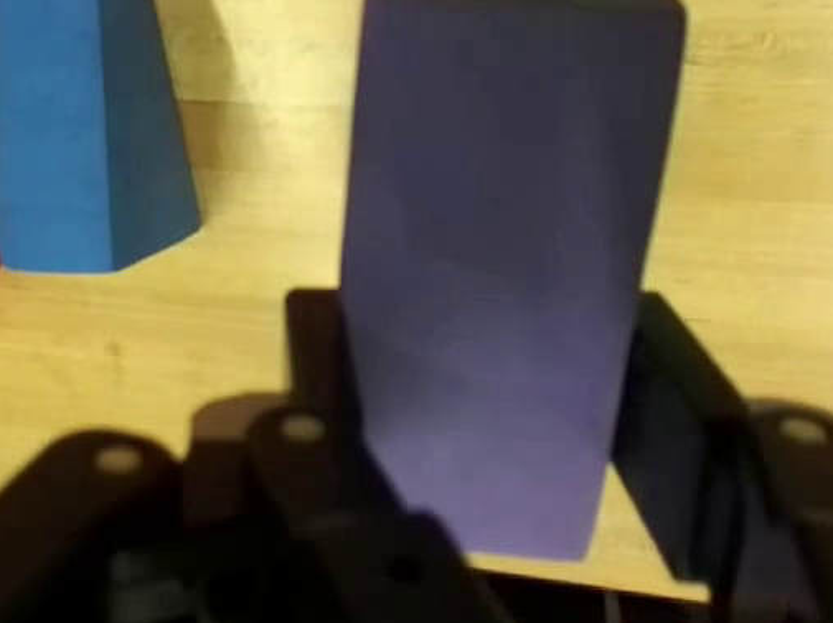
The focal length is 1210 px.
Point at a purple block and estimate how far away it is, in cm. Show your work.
Pixel: (522, 12)
Endpoints: (346, 218), (643, 252)
Apparent size = sqrt((643 - 346)**2 + (252 - 218)**2) = 299 px
Real size ~ 3.6 cm
Distance from the camera = focal length * real size / apparent size = 1210 * 3.6 / 299 = 14.6 cm
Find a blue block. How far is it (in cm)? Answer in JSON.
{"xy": [89, 149], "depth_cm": 33.2}
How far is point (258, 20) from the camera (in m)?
0.355
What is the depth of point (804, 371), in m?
0.377
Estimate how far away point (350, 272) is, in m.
0.151
